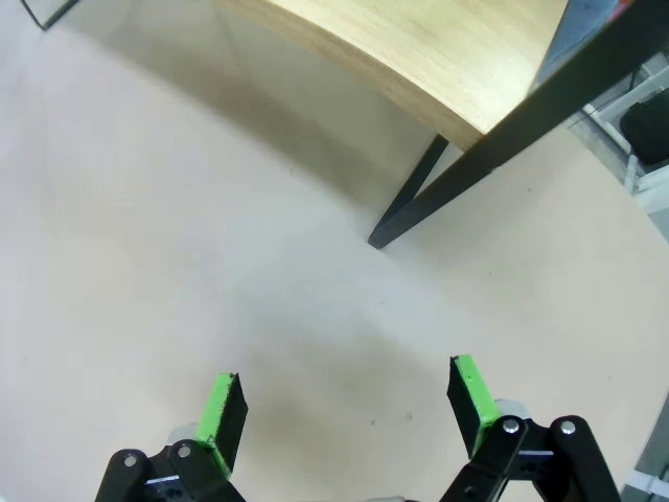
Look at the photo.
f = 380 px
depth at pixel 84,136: 9.9 in.
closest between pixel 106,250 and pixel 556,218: Pixel 106,250.
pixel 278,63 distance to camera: 11.1 in.
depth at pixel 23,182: 9.4 in.
